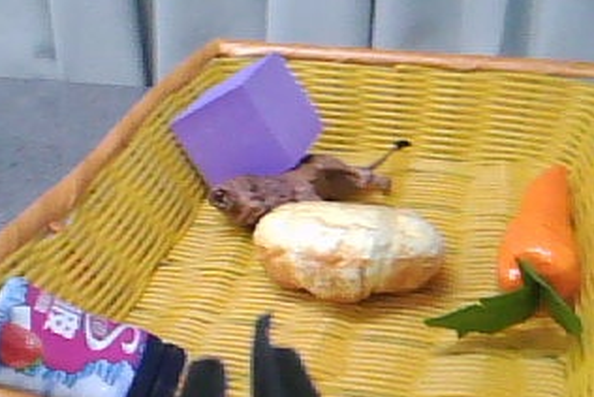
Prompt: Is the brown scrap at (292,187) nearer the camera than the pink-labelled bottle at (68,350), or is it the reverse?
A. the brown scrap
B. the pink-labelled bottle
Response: B

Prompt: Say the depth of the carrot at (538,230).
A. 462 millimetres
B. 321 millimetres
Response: A

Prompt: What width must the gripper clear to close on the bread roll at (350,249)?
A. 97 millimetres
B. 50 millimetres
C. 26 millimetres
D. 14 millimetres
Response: B

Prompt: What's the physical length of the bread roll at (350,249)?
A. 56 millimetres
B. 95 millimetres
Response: B

